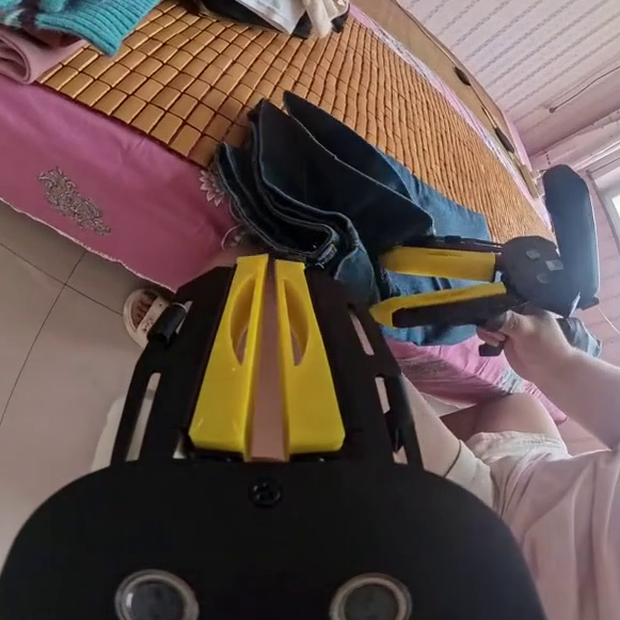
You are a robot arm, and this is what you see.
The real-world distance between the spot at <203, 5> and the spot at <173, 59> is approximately 191 mm.
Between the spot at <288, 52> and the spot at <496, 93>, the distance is 2617 mm.
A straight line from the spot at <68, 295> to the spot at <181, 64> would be 726 mm long.
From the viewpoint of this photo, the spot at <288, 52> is 494 mm away.
